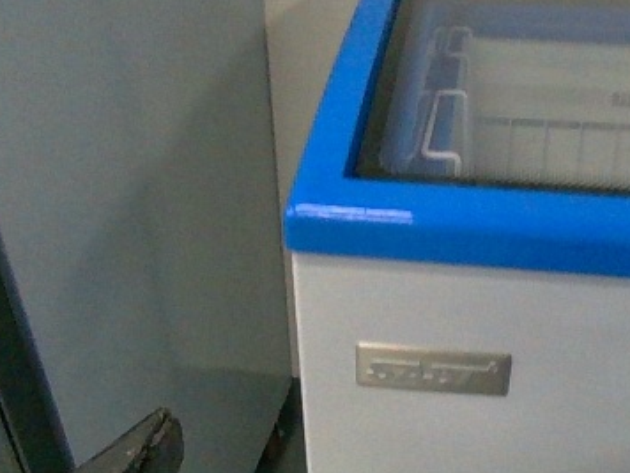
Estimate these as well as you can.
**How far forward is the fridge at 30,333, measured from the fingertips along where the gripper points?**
Roughly 30.2 cm ahead of the tips.

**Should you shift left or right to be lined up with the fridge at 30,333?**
Should be left.

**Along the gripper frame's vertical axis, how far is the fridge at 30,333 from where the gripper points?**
It's 18.0 cm down.

